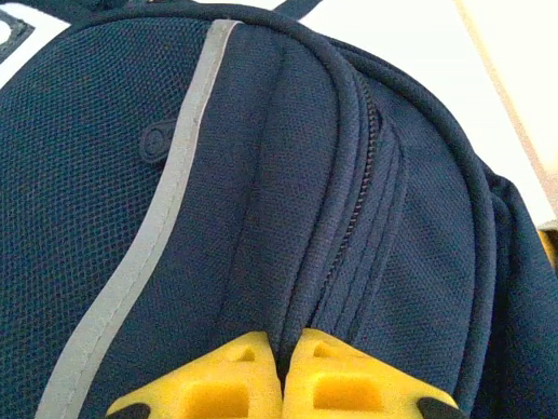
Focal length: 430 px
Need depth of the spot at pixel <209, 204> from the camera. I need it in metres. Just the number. 0.116
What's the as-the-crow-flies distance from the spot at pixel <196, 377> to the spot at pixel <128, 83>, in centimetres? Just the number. 9.6
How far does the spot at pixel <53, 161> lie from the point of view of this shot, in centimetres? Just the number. 12.5
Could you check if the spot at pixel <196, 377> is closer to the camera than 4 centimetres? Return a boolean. False
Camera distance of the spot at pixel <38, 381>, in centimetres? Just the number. 11.0
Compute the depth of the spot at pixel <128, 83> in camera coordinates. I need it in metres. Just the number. 0.131
